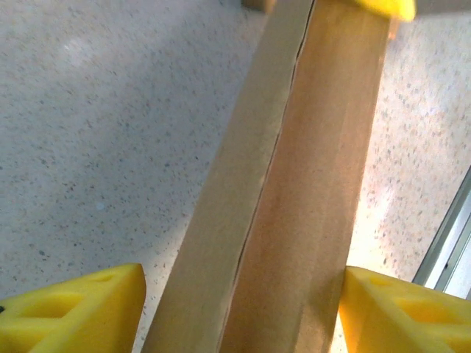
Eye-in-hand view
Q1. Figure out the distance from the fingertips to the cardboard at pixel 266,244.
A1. About 1.8 cm

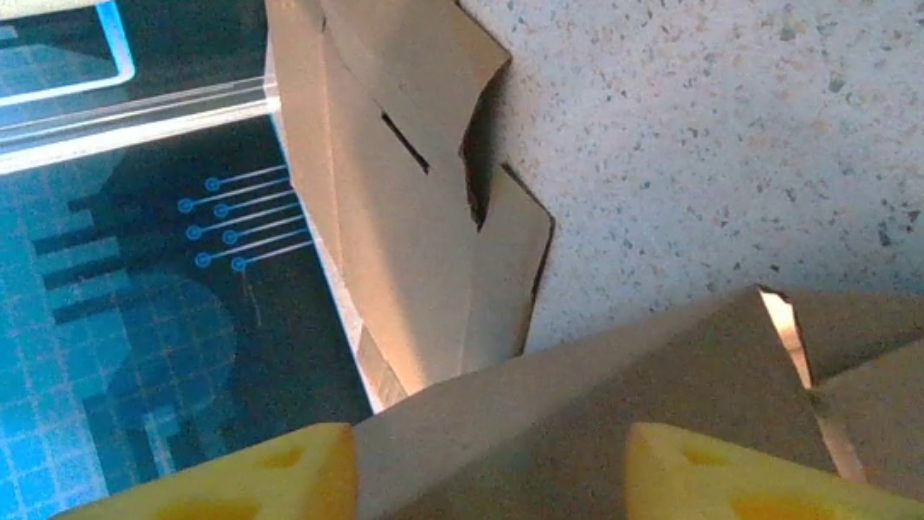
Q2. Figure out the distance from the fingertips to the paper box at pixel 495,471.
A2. About 0.8 cm

